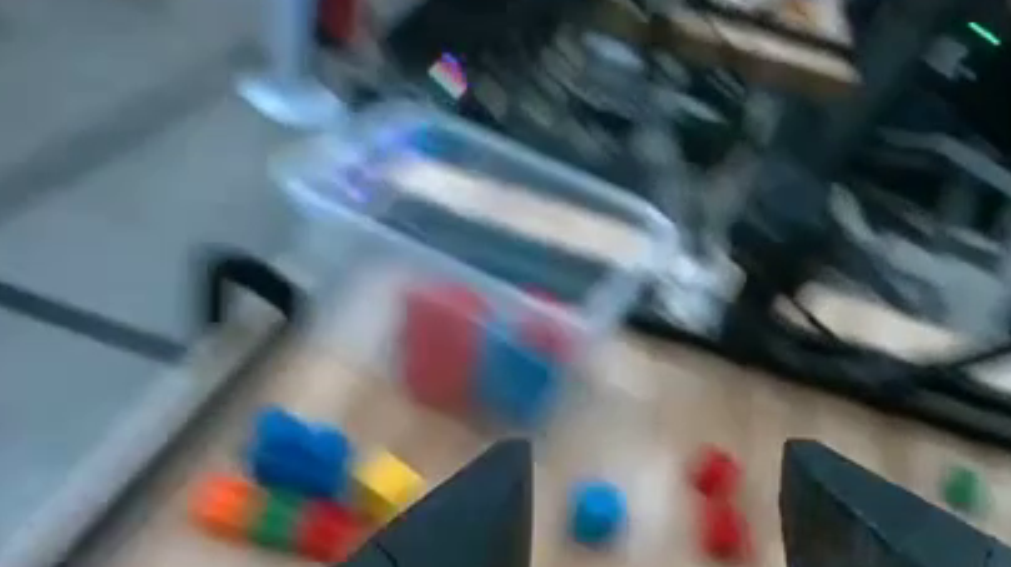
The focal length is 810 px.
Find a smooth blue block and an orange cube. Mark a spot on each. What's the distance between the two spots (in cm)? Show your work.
Smooth blue block: at (595, 495), depth ≈ 56.3 cm
Orange cube: at (228, 503), depth ≈ 50.6 cm
Offset across the image ≈ 23.1 cm
Depth offset = 56.3 - 50.6 = 5.7 cm
Distance = √(offset across the image² + depth offset²) = √(23.1² + 5.7²) = 23.8 cm
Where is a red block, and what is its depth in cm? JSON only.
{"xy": [445, 308], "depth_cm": 57.1}
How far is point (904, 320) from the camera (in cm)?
89.7
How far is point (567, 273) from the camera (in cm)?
80.0
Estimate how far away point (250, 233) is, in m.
2.217
